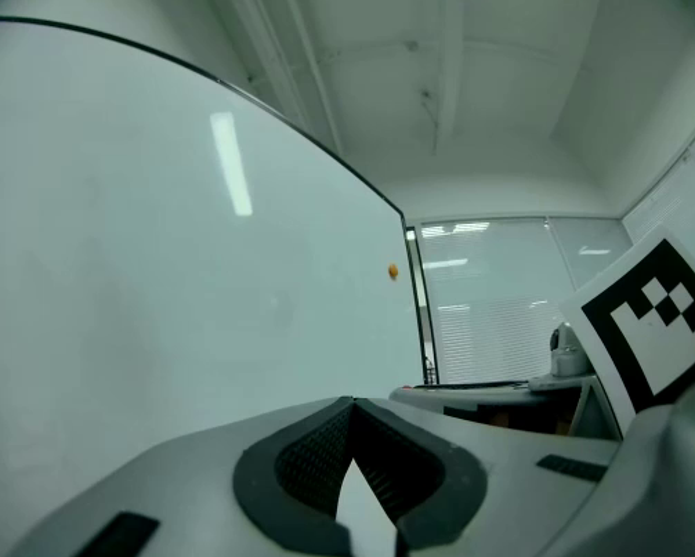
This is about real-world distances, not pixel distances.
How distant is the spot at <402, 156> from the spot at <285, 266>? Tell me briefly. Approximately 235.3 centimetres.
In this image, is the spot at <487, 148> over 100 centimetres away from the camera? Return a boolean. True
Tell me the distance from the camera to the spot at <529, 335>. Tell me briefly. Roughly 126.6 centimetres.
